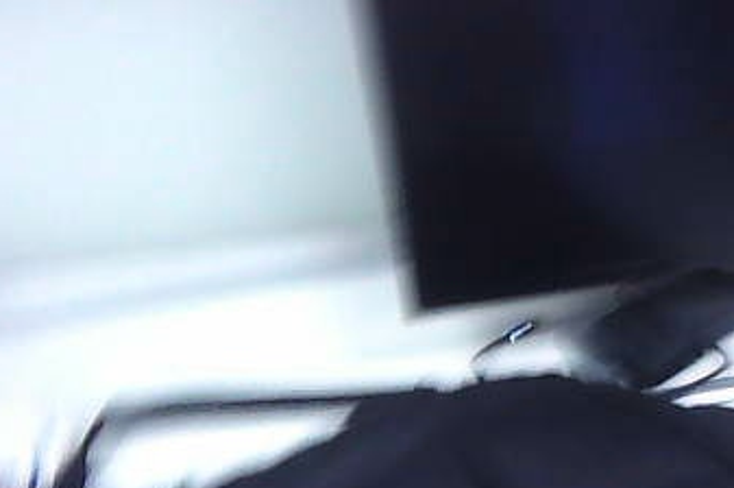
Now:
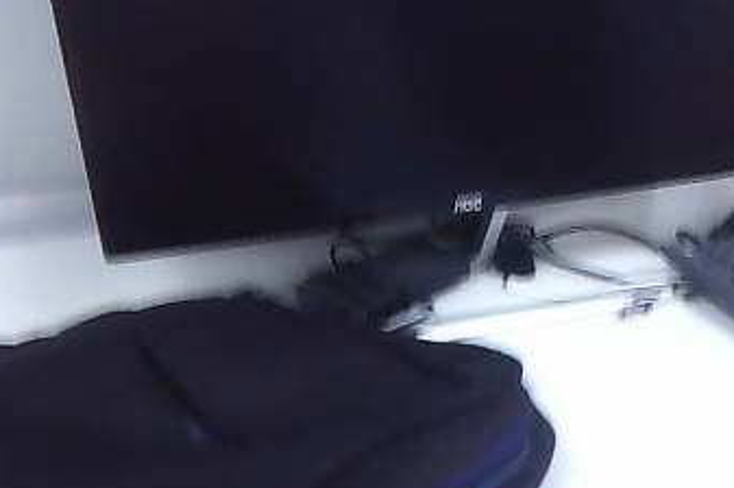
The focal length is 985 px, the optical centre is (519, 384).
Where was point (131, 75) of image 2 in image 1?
[445, 141]
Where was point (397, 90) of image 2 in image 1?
[715, 134]
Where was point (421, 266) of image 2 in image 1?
[715, 309]
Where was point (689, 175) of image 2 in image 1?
out of view
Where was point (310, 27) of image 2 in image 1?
[630, 77]
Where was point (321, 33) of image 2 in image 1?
[641, 83]
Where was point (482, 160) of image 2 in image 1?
out of view
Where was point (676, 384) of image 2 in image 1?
out of view
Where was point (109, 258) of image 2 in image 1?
[411, 317]
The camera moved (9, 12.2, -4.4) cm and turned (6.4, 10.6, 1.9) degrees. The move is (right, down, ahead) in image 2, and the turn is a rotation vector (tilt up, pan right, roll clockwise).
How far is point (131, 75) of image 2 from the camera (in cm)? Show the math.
Same point in image 1: (445, 141)
Lens distortion: small
With the camera's turn undone = (445, 141) rotated by (-6.4, -10.6, -1.9) degrees = (254, 255)
Parallax in y = 255 − 75 = 180 px
Pixels from centre = 255 − 384 = -129 px
Depth = (focal length × move down − pixels from centre × move ahead) ÷ parallax = (985 × 12.2 − (-129) × (-4.4)) ÷ 180 = (12017 − 567.6) ÷ 180 = 11449.4 ÷ 180 = 63.6 cm
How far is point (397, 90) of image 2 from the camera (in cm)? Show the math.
Same point in image 1: (715, 134)
Lens distortion: small
With the camera's turn undone = (715, 134) rotated by (-6.4, -10.6, -1.9) degrees = (522, 249)
Parallax in y = 249 − 90 = 159 px
Pixels from centre = 249 − 384 = -135 px
Depth = (focal length × move down − pixels from centre × move ahead) ÷ parallax = (985 × 12.2 − (-135) × (-4.4)) ÷ 159 = (12017 − 594) ÷ 159 = 11423 ÷ 159 = 71.8 cm
